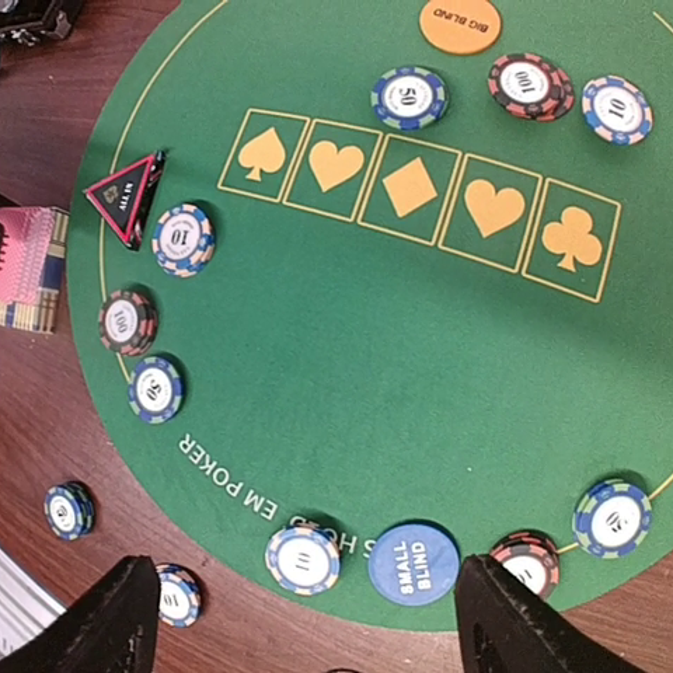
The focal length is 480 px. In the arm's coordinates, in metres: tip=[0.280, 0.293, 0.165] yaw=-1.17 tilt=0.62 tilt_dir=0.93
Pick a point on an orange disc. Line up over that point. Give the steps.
Orange disc: at (459, 27)
Where the gripper would land: (408, 467)
Error right in the image ≈ 0.052 m
Error up in the image ≈ 0.248 m
Image right, in the arm's axes = (cos(yaw), sin(yaw)) = (cos(-1.17), sin(-1.17)) = (0.390, -0.921)
Image up, in the arm's axes = (-sin(yaw), cos(yaw)) = (0.921, 0.390)
Move = error right × image right + error up × image up = 0.052 × (0.390, -0.921) + 0.248 × (0.921, 0.390) = (0.249, 0.049) m
New position = tip + move = (0.280, 0.293) + (0.249, 0.049) = (0.529, 0.342) m
Length of the move = √(0.249² + 0.049²) = 0.254 m
Already lined up (within 0.02 m)? 0.254 ≥ 0.02, so no
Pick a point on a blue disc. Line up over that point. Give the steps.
Blue disc: at (415, 561)
Where the gripper would land: (408, 467)
Error right in the image ≈ 0.005 m
Error up in the image ≈ -0.051 m
Image right, in the arm's axes = (cos(yaw), sin(yaw)) = (cos(-1.17), sin(-1.17)) = (0.390, -0.921)
Image up, in the arm's axes = (-sin(yaw), cos(yaw)) = (0.921, 0.390)
Move = error right × image right + error up × image up = 0.005 × (0.390, -0.921) + (-0.051) × (0.921, 0.390) = (-0.045, -0.024) m
New position = tip + move = (0.280, 0.293) + (-0.045, -0.024) = (0.235, 0.269) m
Length of the move = √((-0.045)² + (-0.024)²) = 0.051 m
Already lined up (within 0.02 m)? 0.051 ≥ 0.02, so no
